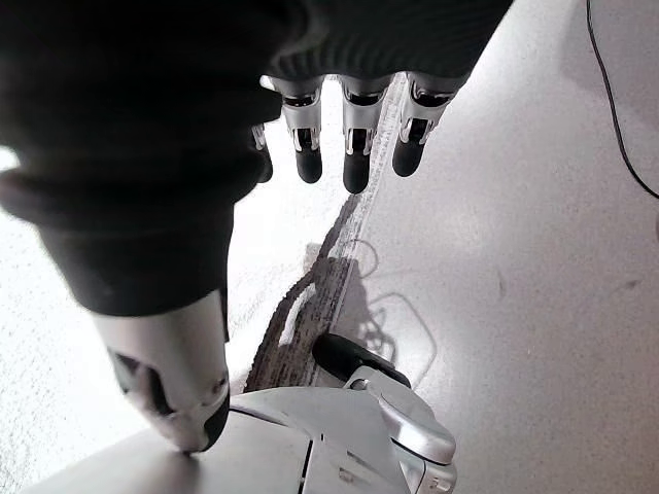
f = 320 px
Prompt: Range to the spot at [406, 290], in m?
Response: That's 0.58 m.

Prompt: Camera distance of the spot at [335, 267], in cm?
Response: Approximately 56 cm.

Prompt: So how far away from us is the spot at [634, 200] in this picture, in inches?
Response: About 25 in from the camera.

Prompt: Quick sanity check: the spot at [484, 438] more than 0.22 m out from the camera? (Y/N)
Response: Y

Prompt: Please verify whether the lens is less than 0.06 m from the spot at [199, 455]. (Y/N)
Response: N

